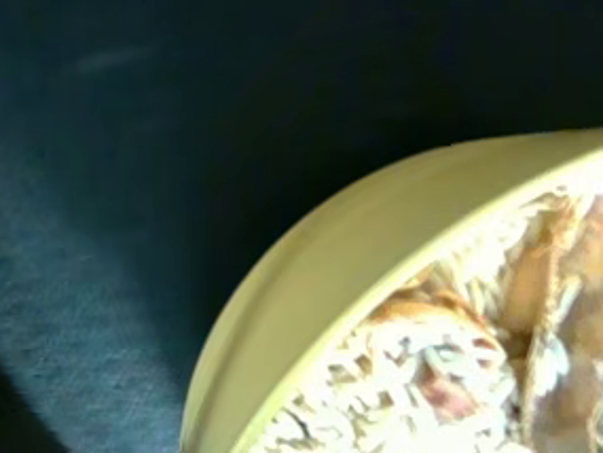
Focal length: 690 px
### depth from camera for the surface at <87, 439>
About 0.128 m.

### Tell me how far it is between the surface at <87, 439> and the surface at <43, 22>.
About 0.078 m.

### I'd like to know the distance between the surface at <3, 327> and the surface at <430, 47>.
About 0.088 m.

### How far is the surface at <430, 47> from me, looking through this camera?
About 0.120 m.

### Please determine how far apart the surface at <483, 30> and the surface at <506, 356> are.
About 0.053 m.

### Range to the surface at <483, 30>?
About 0.121 m.

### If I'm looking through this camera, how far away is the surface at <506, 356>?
About 0.109 m.

